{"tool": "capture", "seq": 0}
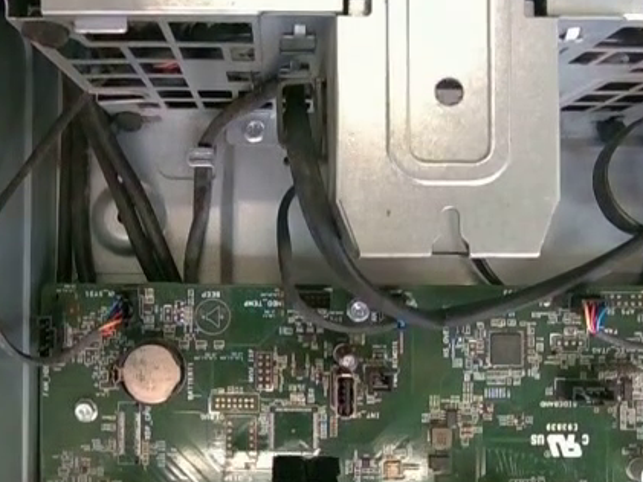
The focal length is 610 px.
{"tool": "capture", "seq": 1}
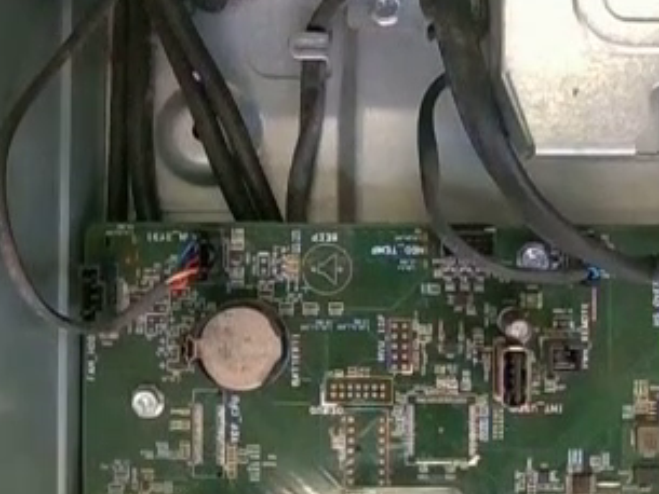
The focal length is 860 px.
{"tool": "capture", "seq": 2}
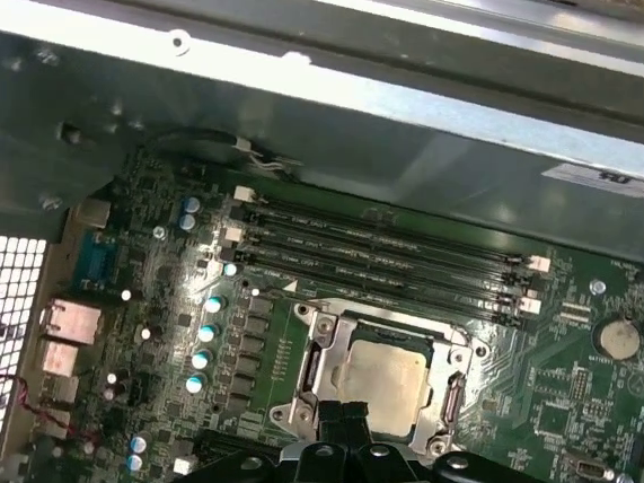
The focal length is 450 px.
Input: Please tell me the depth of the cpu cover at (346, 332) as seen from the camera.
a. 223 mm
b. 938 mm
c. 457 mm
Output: a.
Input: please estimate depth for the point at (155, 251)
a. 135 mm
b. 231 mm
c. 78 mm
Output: b.
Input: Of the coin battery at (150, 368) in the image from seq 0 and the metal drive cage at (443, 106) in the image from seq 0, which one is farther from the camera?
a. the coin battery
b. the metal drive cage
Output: a.
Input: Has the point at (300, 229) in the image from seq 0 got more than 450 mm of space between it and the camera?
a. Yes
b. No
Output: b.
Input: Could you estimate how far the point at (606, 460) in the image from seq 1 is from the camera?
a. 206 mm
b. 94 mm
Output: a.
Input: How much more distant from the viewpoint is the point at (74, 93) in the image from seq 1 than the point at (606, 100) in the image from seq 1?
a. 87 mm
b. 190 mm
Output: a.
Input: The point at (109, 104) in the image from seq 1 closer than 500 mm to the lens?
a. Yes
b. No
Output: a.
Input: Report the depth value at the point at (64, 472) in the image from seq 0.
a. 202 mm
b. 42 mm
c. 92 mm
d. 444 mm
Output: a.
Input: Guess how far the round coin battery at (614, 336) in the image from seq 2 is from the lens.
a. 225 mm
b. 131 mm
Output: a.
